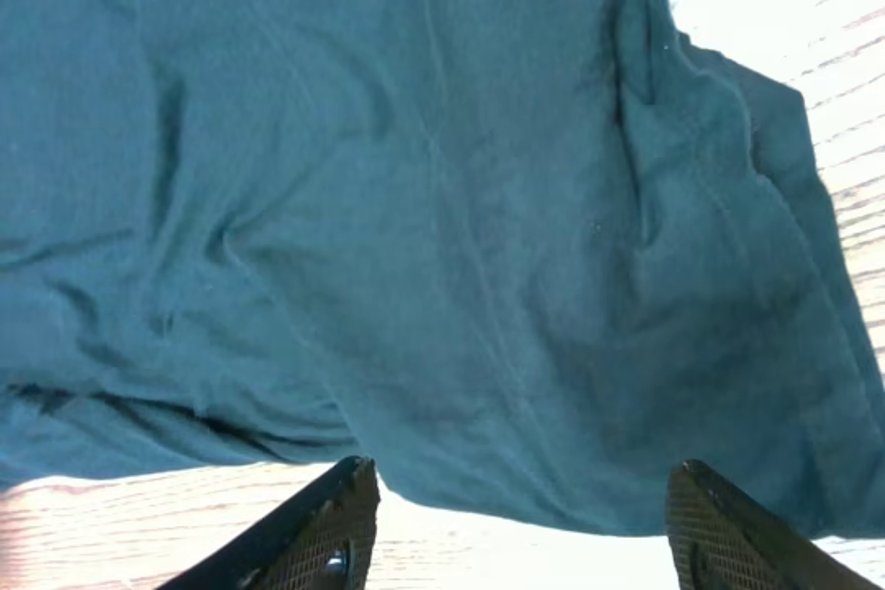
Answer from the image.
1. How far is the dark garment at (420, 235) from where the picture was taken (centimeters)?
I'd say 22.6 centimeters.
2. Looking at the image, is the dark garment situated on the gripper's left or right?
From what I can see, left.
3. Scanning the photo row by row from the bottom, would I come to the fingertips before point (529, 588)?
No.
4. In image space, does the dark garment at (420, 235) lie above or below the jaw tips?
The dark garment at (420, 235) appears above the jaw tips in the image.
